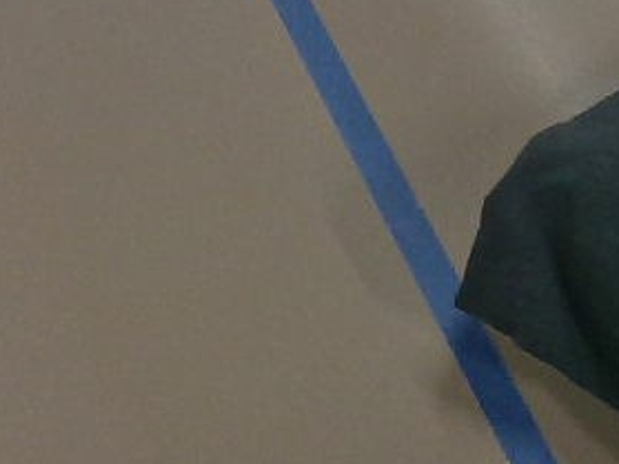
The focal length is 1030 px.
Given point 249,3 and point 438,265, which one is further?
point 249,3

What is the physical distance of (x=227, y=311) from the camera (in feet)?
0.865

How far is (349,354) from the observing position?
255mm

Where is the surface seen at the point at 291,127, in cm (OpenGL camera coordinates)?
(-0.5, 2.8, -28.2)

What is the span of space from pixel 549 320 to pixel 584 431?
0.029m

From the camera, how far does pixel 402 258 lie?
10.39 inches

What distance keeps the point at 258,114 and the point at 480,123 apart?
61 millimetres

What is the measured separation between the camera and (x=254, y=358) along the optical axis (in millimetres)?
258

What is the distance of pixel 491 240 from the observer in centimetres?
23.9

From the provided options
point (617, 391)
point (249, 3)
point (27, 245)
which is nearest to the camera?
point (617, 391)

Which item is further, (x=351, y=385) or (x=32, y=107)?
(x=32, y=107)

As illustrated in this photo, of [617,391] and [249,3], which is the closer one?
[617,391]

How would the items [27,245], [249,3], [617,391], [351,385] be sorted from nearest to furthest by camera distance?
[617,391]
[351,385]
[27,245]
[249,3]

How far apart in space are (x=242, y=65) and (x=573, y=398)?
0.129 metres

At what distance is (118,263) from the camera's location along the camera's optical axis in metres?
0.272

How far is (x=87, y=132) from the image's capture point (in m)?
0.289

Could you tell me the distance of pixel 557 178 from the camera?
0.232 meters

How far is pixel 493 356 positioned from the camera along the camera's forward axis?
9.86 inches

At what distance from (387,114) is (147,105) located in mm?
66

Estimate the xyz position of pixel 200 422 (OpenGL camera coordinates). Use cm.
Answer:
(-2.6, -4.6, -25.3)

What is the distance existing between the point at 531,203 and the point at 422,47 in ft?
0.239

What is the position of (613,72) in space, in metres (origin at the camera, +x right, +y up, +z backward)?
(0.084, 0.044, -0.279)

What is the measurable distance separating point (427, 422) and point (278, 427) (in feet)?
0.117
